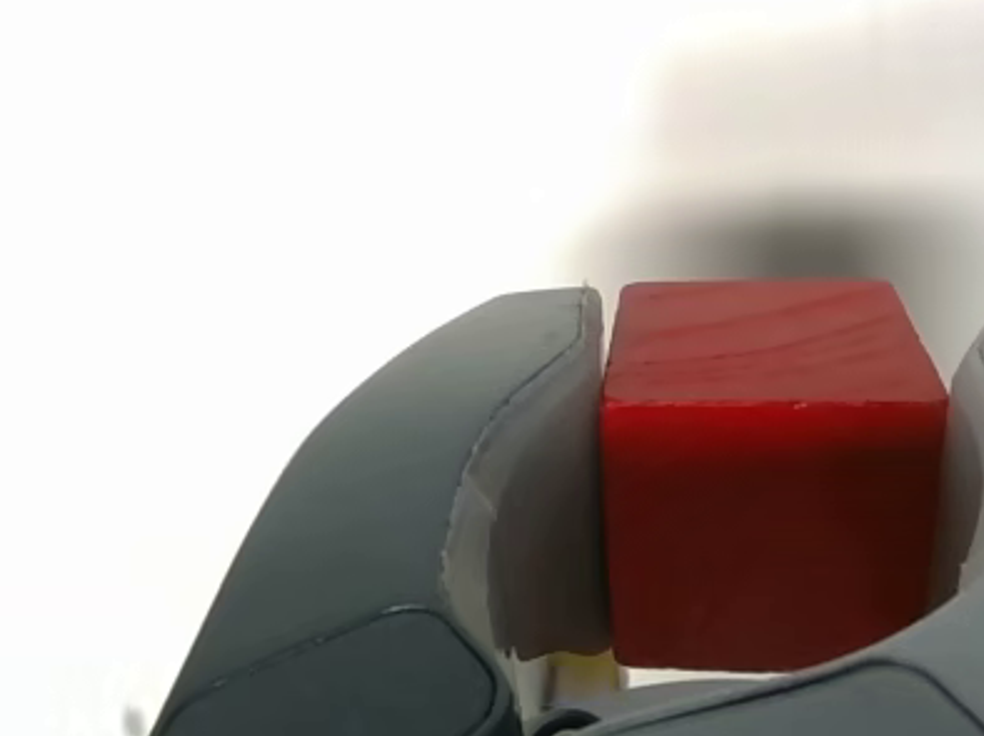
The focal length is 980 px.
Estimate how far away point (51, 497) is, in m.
0.293
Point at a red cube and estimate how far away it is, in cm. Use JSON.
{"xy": [772, 417], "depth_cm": 10.6}
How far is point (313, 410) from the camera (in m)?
0.276
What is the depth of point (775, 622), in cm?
11.7
